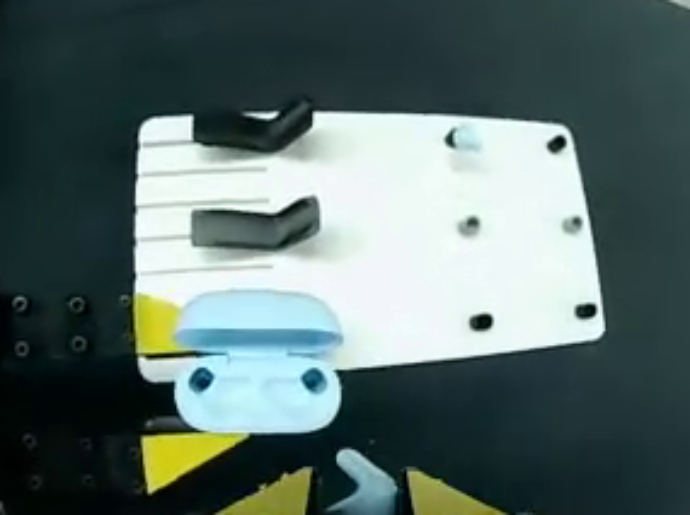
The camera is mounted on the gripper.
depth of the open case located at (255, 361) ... 14.7 cm
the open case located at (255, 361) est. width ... 3.9 cm
